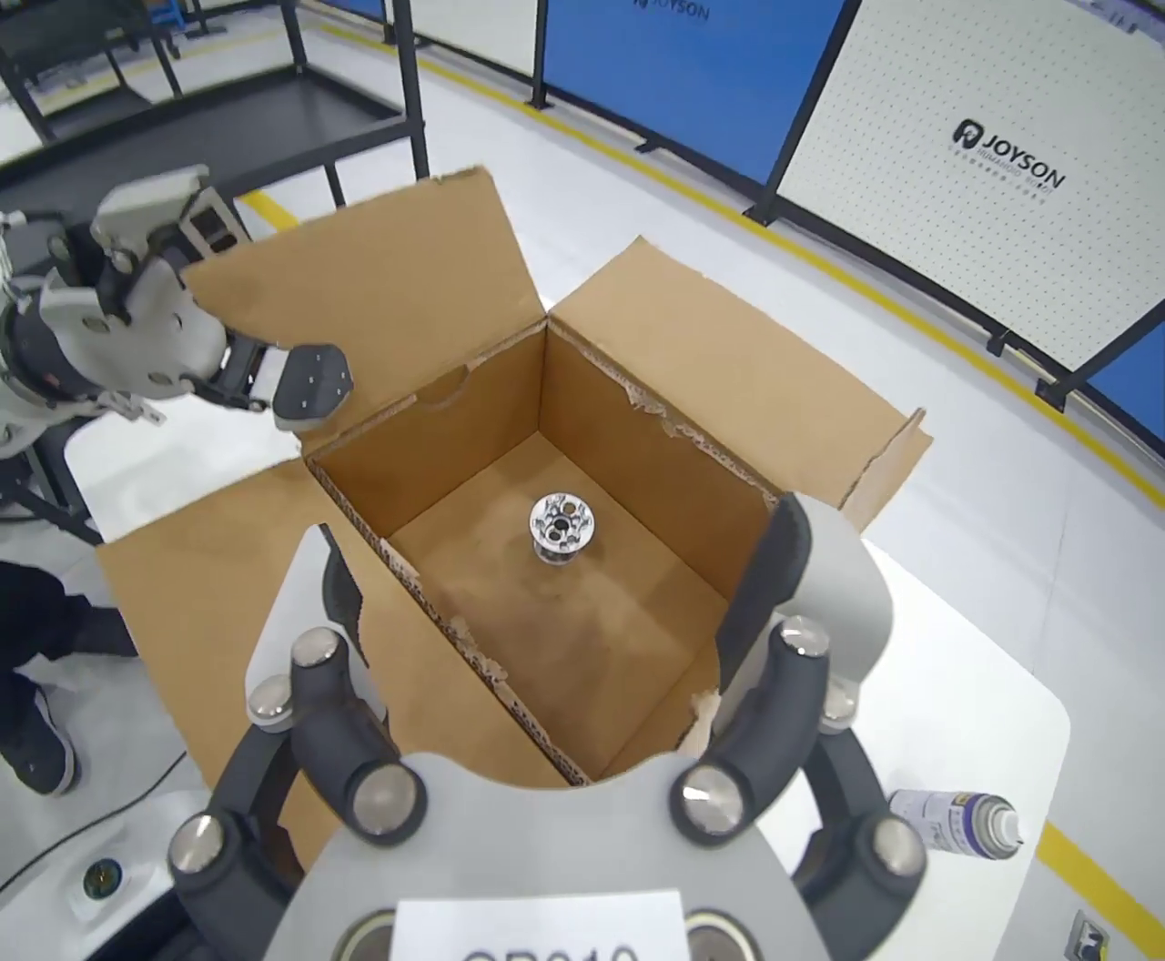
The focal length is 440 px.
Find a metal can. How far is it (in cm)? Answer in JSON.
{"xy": [980, 825], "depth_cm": 28.0}
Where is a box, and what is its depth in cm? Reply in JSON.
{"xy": [657, 399], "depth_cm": 35.0}
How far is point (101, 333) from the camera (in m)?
0.232
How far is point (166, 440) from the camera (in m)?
0.462
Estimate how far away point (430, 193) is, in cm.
31.6
